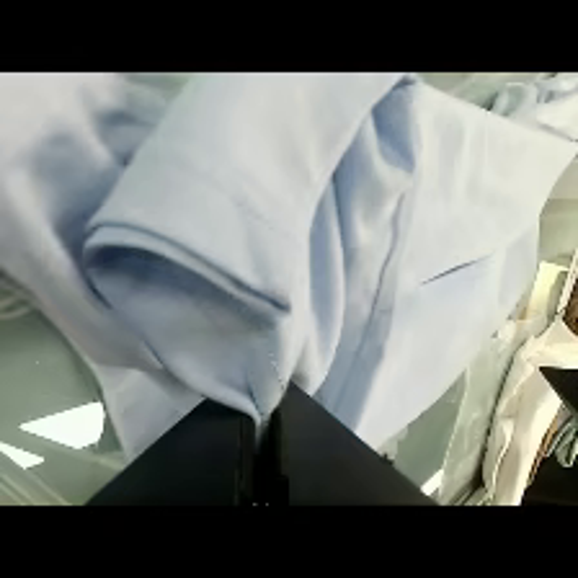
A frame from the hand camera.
(1) Is the camera more than 1 meter away from the spot at pixel column 525, row 349?
[a] No
[b] Yes
Solution: [a]
(2) How far does the spot at pixel column 525, row 375 lie from the point of view of this shot?
[a] 0.343 meters
[b] 0.639 meters
Solution: [b]
(3) Where along the depth axis is the spot at pixel column 86, row 470, counting from the camera?
[a] 0.405 meters
[b] 0.569 meters
[c] 0.205 meters
[d] 0.288 meters
Solution: [c]
(4) What's the range from the camera to the spot at pixel column 432, row 439?
[a] 0.319 meters
[b] 0.202 meters
[c] 0.504 meters
Solution: [c]
(5) How far are the spot at pixel column 530, row 336 and the spot at pixel column 86, row 470 from each other?
[a] 0.299 meters
[b] 0.078 meters
[c] 0.152 meters
[d] 0.585 meters
Solution: [d]
(6) Estimate depth: the spot at pixel column 530, row 336.
[a] 0.677 meters
[b] 2.307 meters
[c] 1.249 meters
Solution: [a]
(7) Along the viewing direction, how far away is the spot at pixel column 47, row 419?
[a] 0.341 meters
[b] 0.187 meters
Solution: [b]
